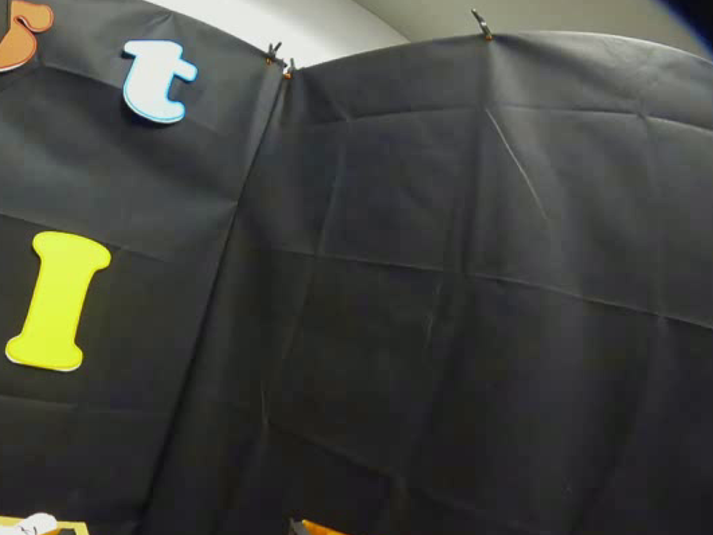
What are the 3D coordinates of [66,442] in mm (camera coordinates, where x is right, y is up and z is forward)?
(-609, -435, 702)

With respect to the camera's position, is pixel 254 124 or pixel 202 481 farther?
pixel 254 124

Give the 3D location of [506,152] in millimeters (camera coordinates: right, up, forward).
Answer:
(302, 244, 764)

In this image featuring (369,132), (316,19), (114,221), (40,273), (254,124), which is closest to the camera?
(40,273)

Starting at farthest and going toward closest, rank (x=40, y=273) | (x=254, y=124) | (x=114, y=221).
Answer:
1. (x=254, y=124)
2. (x=114, y=221)
3. (x=40, y=273)

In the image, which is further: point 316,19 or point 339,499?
point 316,19

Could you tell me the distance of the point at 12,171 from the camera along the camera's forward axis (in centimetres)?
60.3

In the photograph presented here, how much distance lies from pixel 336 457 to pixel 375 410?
4.75 inches

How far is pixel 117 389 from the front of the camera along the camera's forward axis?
80.0cm

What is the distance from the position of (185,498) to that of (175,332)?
0.47 m

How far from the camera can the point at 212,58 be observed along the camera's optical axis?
0.99m

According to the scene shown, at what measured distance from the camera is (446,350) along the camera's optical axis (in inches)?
27.44

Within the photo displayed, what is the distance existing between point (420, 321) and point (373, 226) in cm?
23.2

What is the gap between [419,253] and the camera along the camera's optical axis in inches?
30.91

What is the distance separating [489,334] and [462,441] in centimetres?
19.1

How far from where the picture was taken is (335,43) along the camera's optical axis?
1.53 metres

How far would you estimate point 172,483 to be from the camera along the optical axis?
0.86 meters

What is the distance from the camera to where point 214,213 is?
978mm

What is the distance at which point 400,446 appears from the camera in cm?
66.5

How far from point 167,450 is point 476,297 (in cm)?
81.6

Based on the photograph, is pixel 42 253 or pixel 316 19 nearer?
pixel 42 253

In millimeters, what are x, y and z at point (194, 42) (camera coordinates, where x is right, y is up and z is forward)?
(-340, 688, 945)

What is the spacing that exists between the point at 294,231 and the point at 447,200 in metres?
0.34
